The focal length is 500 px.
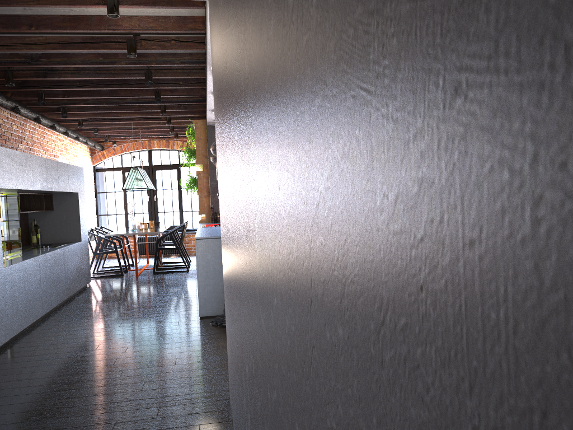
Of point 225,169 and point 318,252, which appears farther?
point 225,169

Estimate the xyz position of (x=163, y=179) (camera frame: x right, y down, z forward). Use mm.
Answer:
(-11695, -3690, 47247)

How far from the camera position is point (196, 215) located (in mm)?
48031

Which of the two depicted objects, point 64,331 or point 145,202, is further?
point 145,202

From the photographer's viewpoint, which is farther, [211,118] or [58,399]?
[211,118]

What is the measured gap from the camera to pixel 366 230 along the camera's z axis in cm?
24

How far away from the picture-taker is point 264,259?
688 mm

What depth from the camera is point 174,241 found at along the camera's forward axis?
8.47 m

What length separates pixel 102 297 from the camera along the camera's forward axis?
660 cm

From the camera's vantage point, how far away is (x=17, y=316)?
471cm

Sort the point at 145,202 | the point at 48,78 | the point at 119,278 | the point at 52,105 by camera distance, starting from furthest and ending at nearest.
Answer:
the point at 145,202
the point at 119,278
the point at 52,105
the point at 48,78

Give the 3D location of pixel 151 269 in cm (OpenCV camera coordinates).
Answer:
(-246, 94, 904)

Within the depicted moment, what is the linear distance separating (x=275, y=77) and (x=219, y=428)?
99.8 inches

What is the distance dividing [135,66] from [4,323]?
2.90m

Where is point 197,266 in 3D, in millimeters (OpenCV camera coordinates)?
(-916, 495, 5122)

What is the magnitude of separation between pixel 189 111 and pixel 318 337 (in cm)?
811

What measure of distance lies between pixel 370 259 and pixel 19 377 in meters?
4.08

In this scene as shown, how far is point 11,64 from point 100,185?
740 cm

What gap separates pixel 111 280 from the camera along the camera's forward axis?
795 cm

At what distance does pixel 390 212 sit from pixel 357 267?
57mm

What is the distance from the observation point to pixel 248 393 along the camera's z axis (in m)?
1.22

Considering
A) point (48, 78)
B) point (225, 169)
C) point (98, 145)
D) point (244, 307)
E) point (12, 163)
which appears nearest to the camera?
point (244, 307)

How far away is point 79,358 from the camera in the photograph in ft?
13.1
